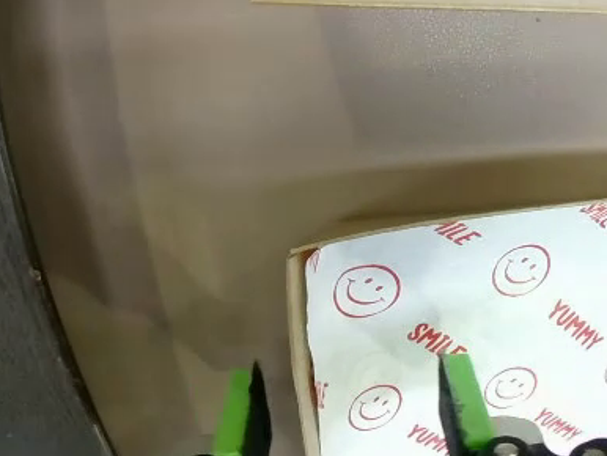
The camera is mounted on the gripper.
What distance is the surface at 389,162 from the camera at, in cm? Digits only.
14.7

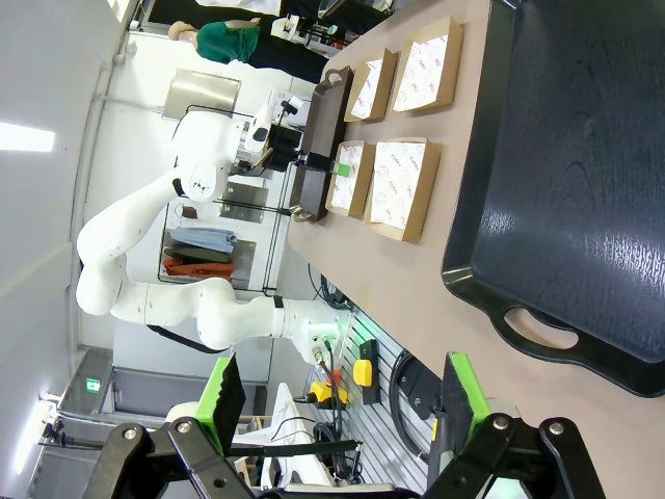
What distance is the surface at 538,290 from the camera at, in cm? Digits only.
31.1

